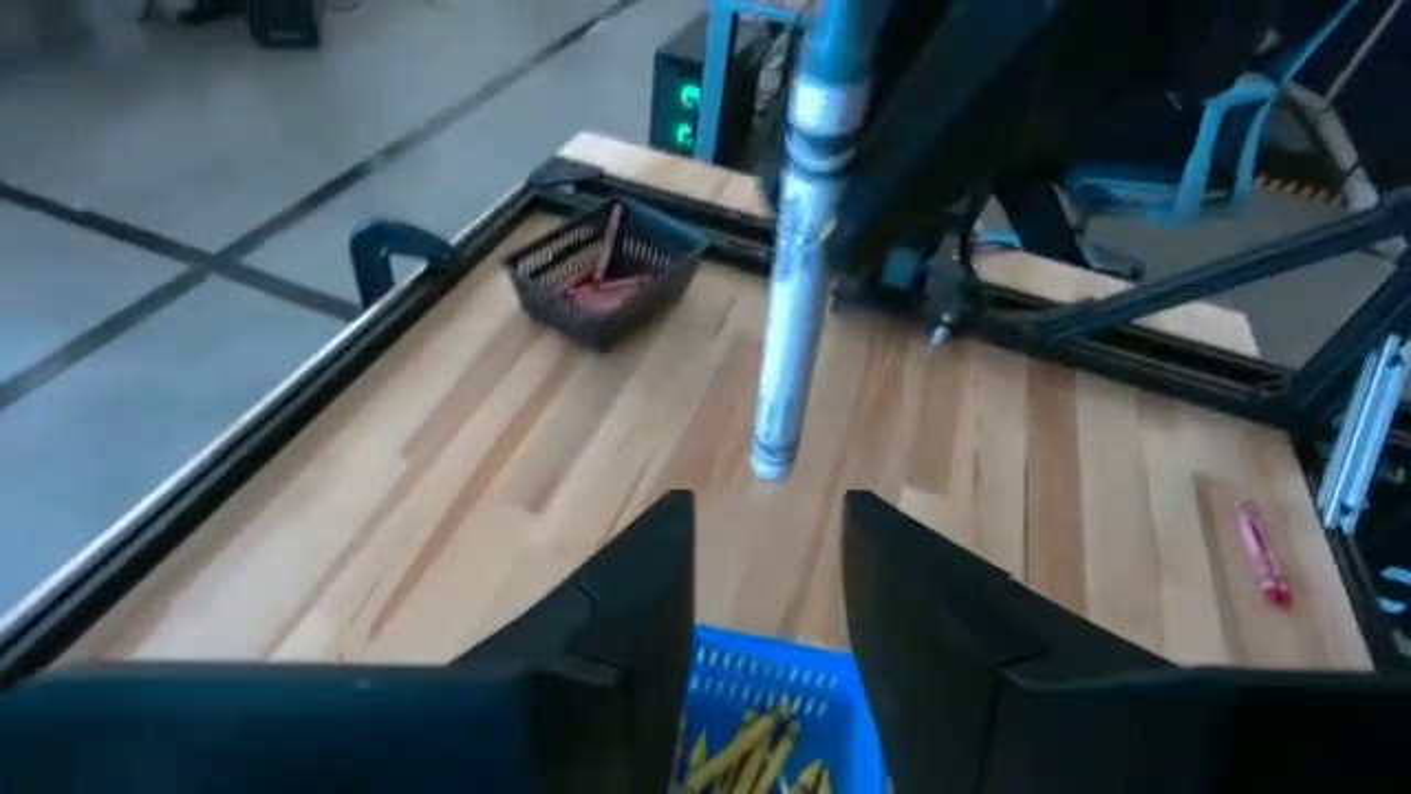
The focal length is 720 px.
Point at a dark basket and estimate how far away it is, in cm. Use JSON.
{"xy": [658, 250], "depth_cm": 66.6}
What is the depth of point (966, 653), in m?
0.065
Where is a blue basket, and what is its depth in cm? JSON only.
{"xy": [752, 671], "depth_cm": 37.7}
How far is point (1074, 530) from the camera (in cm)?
51.5
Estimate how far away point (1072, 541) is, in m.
0.506
